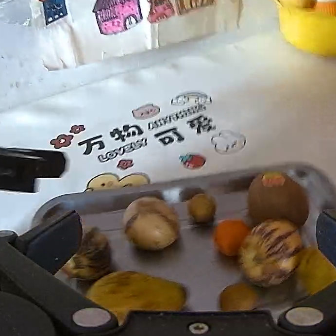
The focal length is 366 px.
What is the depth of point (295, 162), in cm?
39.5
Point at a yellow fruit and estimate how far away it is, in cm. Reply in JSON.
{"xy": [137, 291], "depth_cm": 23.4}
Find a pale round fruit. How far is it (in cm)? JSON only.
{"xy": [151, 223], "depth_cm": 30.7}
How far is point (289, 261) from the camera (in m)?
0.262
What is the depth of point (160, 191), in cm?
36.8
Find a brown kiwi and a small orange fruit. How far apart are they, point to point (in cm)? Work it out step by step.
Brown kiwi: at (277, 199), depth: about 30.8 cm
Small orange fruit: at (230, 235), depth: about 30.4 cm
Difference across the image: about 5.2 cm
Depth difference = 30.8 - 30.4 = 0.4 cm
Total distance = sqrt(difference across the image^2 + depth difference^2) = sqrt(5.2^2 + 0.4^2) = 5.2 cm
